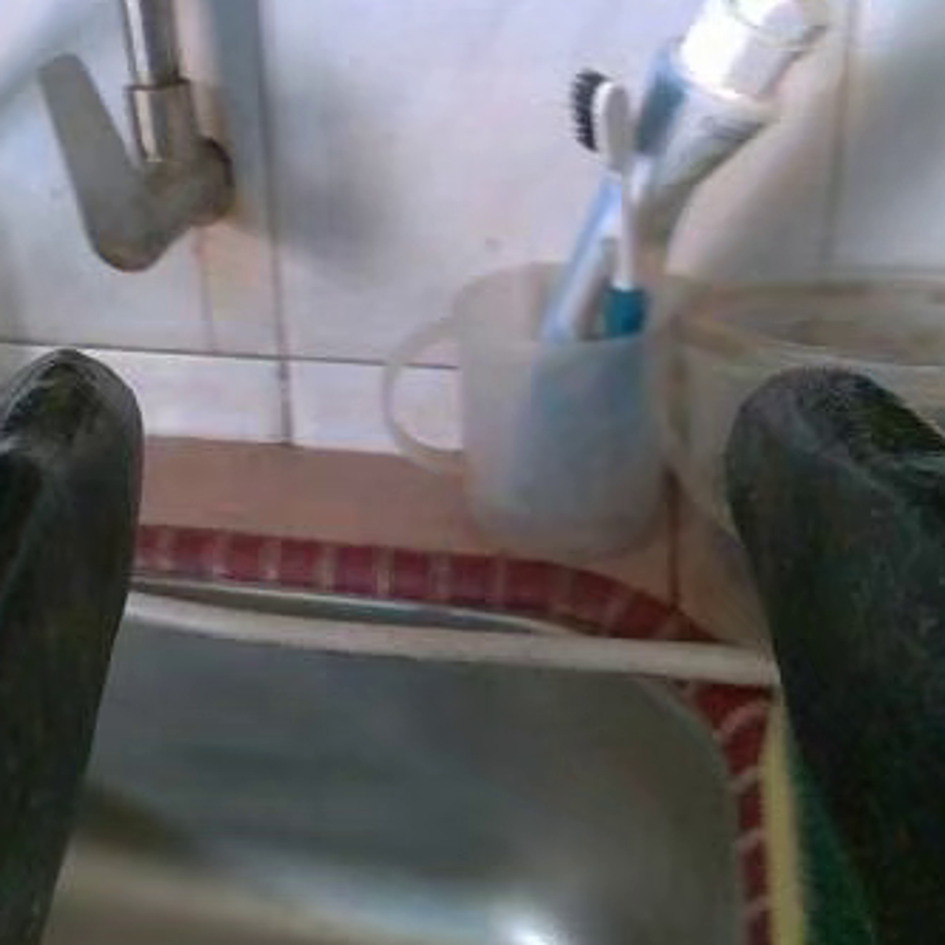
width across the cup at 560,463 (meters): 0.09
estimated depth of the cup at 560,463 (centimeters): 36
